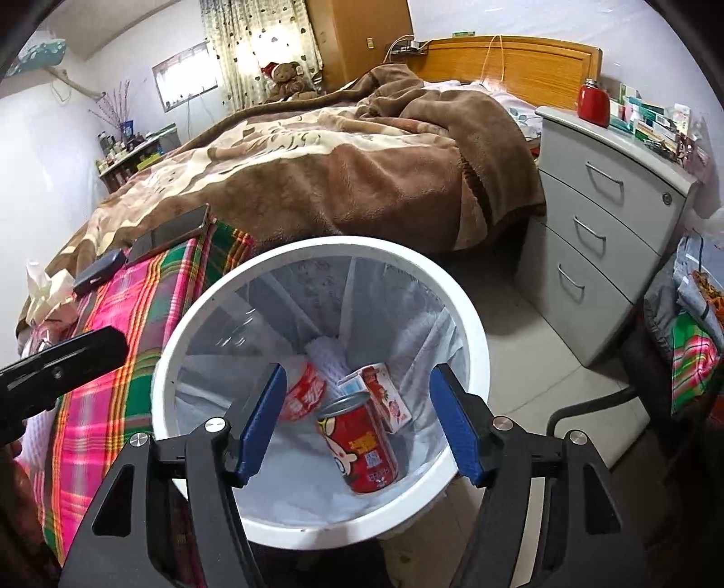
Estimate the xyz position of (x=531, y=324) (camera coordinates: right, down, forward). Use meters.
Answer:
(0.522, 0.072, 0.707)

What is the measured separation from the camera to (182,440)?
0.219 ft

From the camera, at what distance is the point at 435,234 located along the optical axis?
1.939 feet

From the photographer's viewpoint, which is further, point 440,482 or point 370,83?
point 370,83

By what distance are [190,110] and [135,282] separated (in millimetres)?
2546

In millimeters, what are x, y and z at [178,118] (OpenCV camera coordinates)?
(-1619, -1660, 1763)

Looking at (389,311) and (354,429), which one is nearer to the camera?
(354,429)

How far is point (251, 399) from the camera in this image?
8.8 cm

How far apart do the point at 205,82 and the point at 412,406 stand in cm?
284.8

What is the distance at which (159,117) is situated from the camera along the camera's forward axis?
65.71 inches

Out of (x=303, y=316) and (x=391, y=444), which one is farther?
(x=303, y=316)

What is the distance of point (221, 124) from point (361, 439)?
1.611 metres

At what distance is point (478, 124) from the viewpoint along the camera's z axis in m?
0.488

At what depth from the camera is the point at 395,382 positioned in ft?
0.919

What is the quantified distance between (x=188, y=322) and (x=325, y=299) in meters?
0.137

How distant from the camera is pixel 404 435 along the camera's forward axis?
0.796 feet

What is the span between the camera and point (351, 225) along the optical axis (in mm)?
540

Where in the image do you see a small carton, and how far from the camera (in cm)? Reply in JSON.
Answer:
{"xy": [383, 394], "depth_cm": 25.8}
